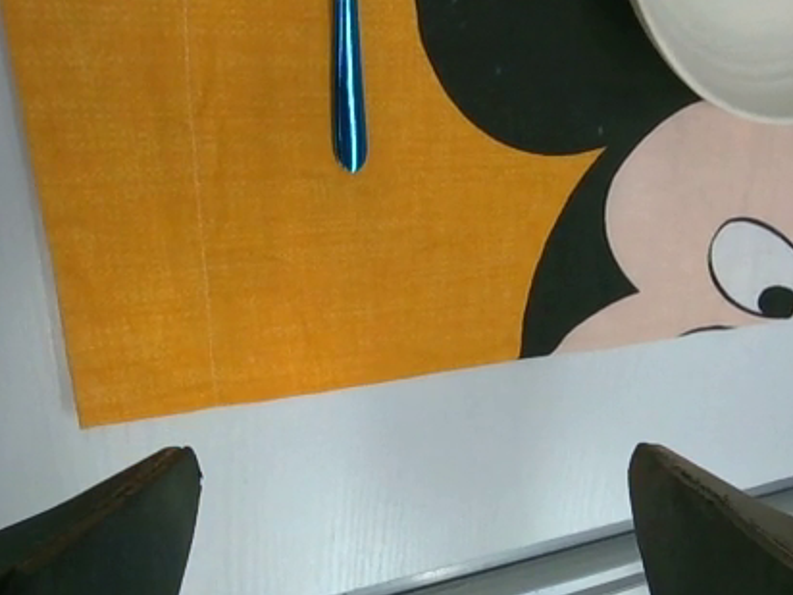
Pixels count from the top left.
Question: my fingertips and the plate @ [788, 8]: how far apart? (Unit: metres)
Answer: 0.263 metres

